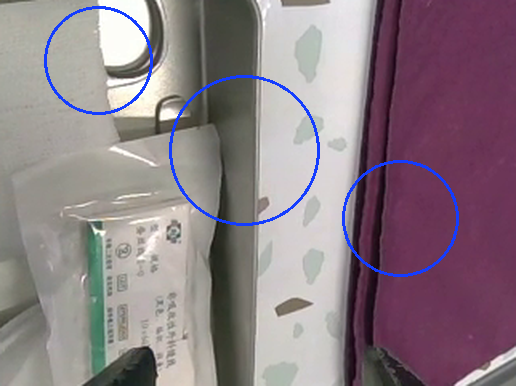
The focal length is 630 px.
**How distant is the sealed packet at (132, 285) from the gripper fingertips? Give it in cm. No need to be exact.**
5 cm

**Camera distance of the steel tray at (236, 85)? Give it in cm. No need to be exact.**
16 cm

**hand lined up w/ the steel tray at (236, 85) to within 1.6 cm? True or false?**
false

